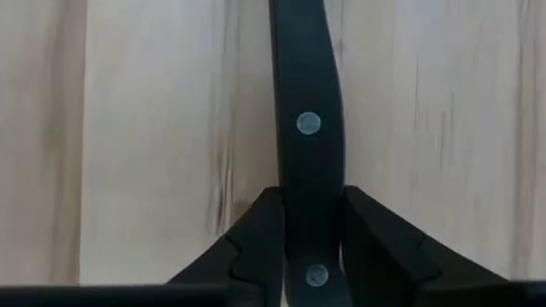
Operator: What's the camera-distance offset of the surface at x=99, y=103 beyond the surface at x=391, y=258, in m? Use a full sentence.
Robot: The additional distance from the camera to the surface at x=99, y=103, beyond the surface at x=391, y=258, is 0.038 m.
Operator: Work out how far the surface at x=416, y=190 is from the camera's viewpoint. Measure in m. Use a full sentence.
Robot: The distance from the camera to the surface at x=416, y=190 is 0.109 m.
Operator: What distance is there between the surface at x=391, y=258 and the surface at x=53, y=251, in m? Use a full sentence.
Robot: The surface at x=391, y=258 and the surface at x=53, y=251 are 0.092 m apart.
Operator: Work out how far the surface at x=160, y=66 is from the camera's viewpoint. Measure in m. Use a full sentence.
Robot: Looking through the camera, the surface at x=160, y=66 is about 0.104 m away.
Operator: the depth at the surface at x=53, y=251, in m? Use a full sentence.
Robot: In this image, the depth of the surface at x=53, y=251 is roughly 0.108 m.
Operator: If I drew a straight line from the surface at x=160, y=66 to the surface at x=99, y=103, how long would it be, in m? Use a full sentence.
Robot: The segment joining the surface at x=160, y=66 and the surface at x=99, y=103 has a length of 0.019 m.
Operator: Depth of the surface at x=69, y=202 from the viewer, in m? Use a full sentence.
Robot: The distance from the camera to the surface at x=69, y=202 comes out to 0.107 m.
